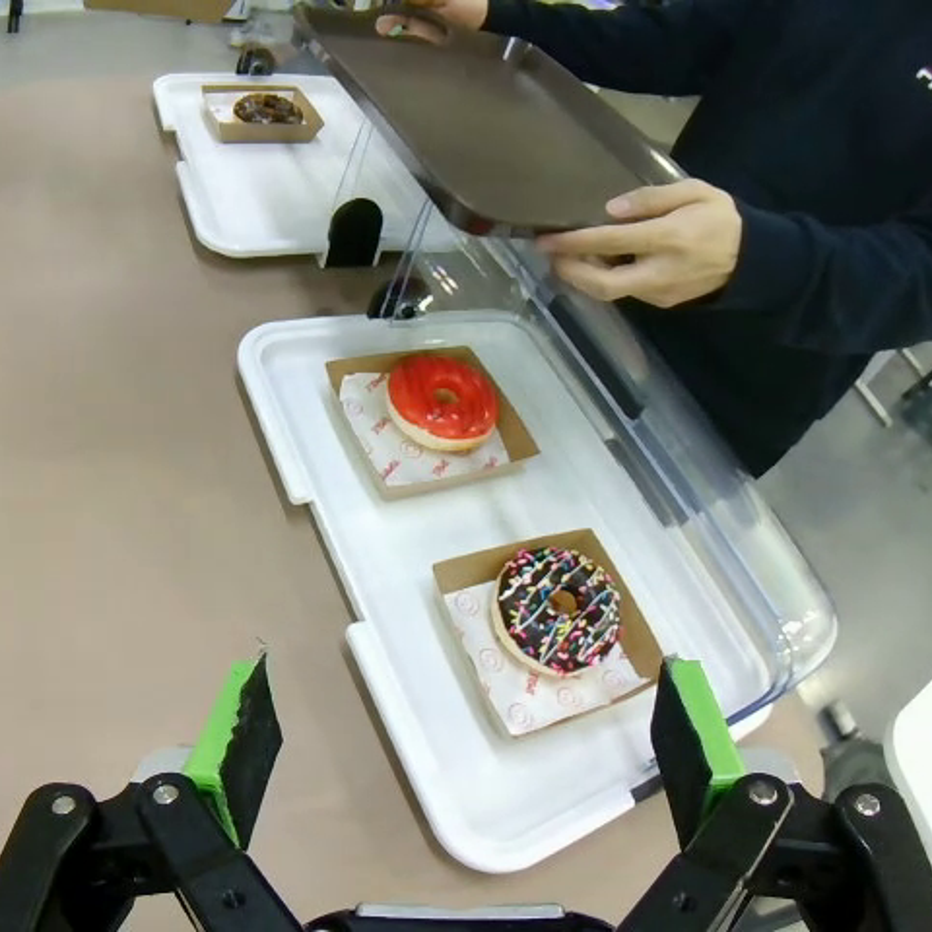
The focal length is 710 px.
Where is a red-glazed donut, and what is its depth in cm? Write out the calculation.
Location: (441, 402)
Edges: (389, 403), (498, 403)
Apparent span = 498 − 389 = 109 px
Physical span ≈ 9.1 cm
Depth = focal length × physical span / apparent span = 710 × 9.1 / 109 = 59.3 cm
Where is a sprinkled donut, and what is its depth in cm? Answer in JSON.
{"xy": [558, 602], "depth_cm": 47.4}
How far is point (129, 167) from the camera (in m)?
0.699
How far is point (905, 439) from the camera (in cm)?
282.7
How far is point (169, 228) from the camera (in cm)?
65.3
